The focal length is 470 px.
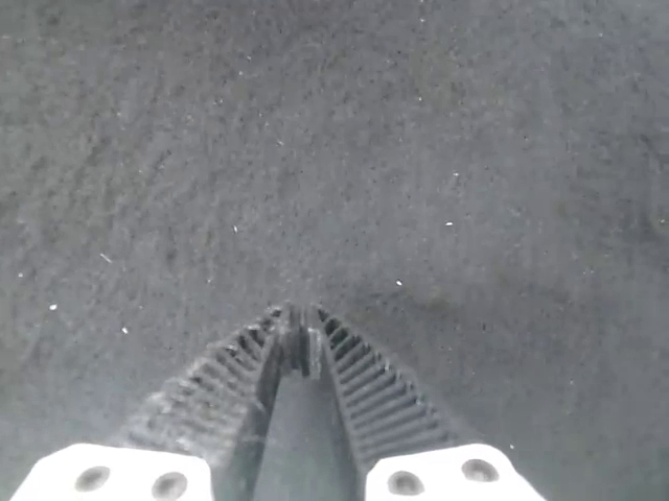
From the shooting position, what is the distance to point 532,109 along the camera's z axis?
15.8cm

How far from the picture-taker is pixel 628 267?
15.3 centimetres

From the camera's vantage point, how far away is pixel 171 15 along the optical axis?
5.87 inches

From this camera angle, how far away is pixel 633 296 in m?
0.152

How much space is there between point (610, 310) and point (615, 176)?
0.044m

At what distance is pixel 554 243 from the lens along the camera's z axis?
15.3cm

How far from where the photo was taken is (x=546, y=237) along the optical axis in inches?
6.04

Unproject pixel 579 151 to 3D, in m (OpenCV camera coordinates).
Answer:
(0.076, -0.033, 0.157)

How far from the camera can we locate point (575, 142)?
0.157m

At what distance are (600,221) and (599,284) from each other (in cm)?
2.1

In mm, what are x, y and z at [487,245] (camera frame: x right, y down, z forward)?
(43, -2, 148)

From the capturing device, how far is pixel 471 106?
0.159 meters

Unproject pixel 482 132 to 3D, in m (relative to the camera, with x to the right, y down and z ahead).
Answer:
(0.044, -0.040, 0.157)

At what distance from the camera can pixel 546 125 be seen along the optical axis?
0.158m
